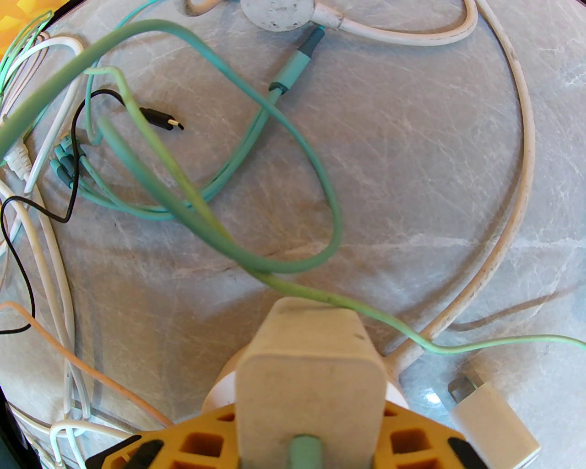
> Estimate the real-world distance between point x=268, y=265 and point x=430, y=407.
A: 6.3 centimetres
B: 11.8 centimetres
B
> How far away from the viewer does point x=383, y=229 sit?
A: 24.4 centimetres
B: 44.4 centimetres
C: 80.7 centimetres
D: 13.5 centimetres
D
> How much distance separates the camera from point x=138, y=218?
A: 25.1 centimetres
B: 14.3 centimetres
B
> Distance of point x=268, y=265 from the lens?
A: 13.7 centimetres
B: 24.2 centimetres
A
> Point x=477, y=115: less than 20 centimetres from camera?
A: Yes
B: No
A
